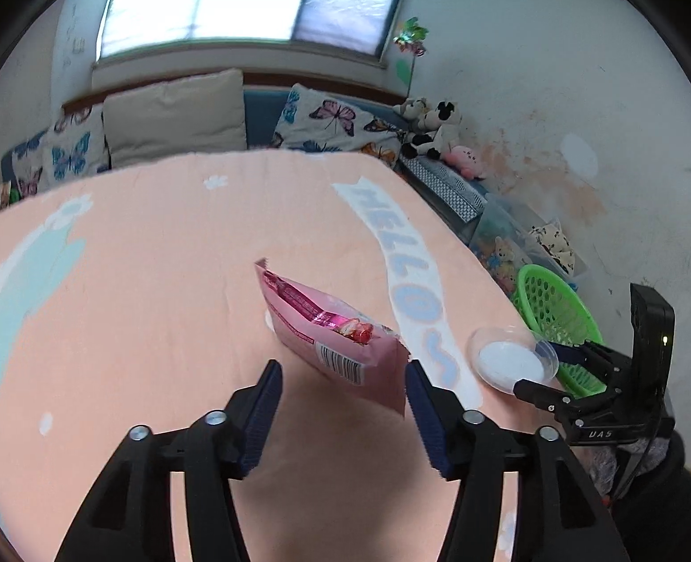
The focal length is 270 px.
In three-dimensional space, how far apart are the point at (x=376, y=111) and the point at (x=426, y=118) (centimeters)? 25.1cm
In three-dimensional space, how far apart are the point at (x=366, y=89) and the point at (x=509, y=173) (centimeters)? 92.4cm
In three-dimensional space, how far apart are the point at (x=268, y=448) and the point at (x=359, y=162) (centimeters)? 51.8cm
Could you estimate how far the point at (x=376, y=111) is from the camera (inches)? 45.7in
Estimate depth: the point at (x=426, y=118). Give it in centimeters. 114.2cm
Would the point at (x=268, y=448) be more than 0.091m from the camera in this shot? yes
